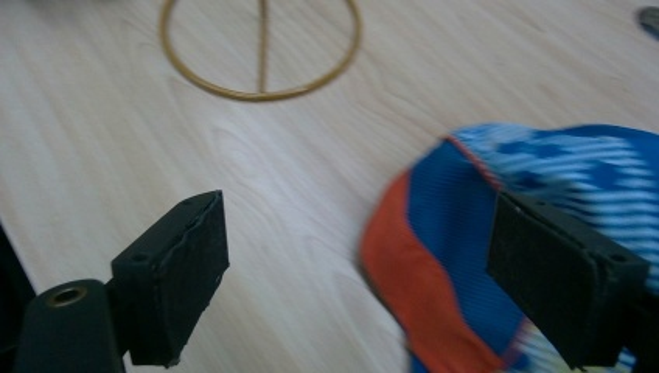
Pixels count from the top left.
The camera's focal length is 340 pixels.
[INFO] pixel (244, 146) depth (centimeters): 23
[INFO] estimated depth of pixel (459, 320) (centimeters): 16
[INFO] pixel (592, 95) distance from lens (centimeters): 27
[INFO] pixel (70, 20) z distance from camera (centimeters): 26
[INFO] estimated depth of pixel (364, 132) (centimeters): 24
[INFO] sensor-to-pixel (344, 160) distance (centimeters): 23
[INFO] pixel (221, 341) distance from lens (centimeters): 18
